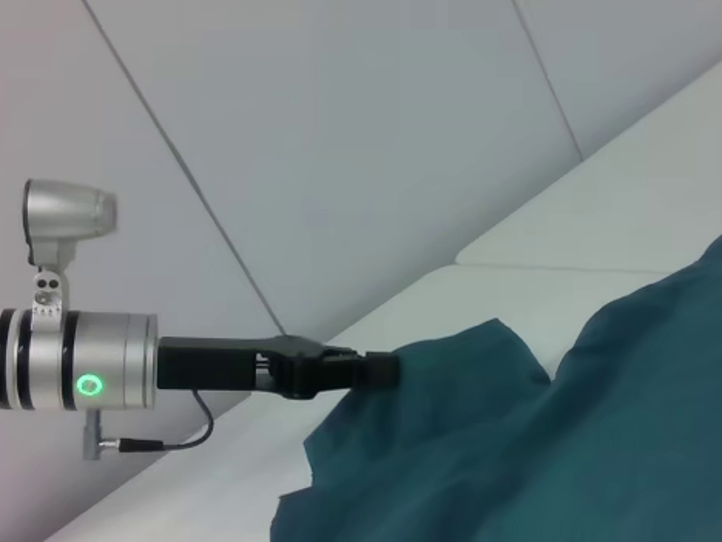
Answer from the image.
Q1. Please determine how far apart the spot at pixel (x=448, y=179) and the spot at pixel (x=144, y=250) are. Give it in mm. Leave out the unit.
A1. 319

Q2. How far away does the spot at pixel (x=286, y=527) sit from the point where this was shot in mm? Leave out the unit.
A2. 558

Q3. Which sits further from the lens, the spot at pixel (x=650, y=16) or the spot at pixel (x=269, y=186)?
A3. spot at pixel (x=650, y=16)

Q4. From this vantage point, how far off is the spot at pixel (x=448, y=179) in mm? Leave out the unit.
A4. 975

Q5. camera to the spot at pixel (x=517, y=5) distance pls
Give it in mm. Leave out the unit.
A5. 987

